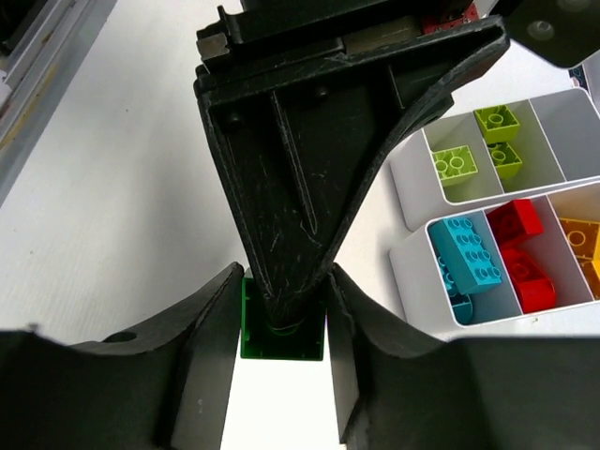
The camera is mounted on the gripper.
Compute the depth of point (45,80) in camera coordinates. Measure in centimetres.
About 35.9 centimetres

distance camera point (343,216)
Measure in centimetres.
About 11.9 centimetres

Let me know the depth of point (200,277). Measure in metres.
About 0.321 metres

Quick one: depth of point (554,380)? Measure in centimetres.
About 3.2 centimetres

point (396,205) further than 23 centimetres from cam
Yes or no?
Yes

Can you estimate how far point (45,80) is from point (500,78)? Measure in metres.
About 0.592 metres

